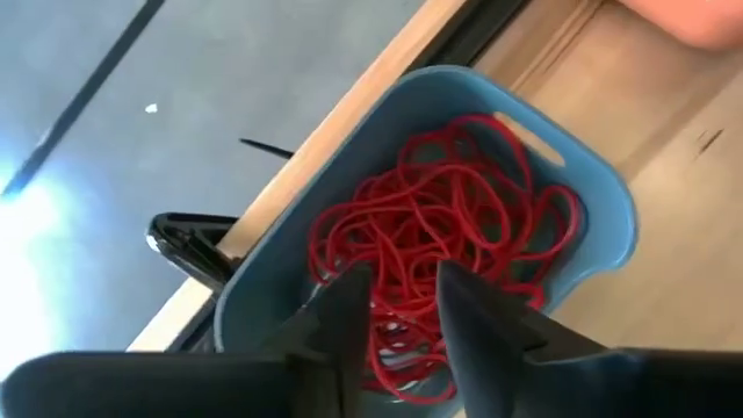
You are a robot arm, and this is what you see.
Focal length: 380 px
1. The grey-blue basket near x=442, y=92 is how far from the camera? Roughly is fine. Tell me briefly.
The depth is 6 inches.
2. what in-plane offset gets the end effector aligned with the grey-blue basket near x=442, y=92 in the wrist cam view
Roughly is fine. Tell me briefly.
It needs 1 inch to the right and 2 inches up.
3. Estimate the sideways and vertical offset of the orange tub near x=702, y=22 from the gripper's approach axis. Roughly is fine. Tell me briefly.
You'd move 5 inches to the right and 3 inches up.
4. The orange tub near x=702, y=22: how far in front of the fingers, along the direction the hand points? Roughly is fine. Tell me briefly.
That'd be 3 inches.
